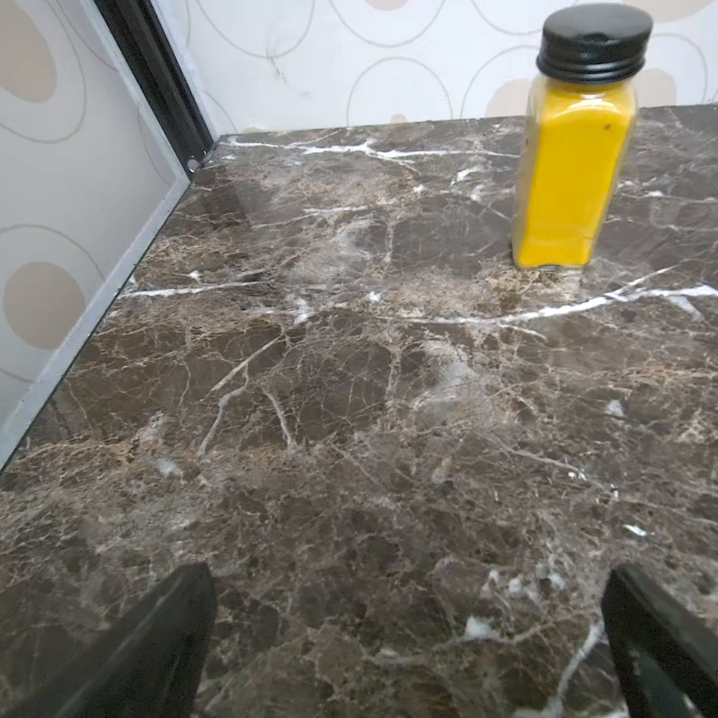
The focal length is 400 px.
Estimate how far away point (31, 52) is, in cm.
27.6
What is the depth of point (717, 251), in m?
0.232
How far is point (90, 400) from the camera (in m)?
0.221
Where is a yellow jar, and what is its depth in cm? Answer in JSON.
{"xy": [574, 180], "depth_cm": 19.0}
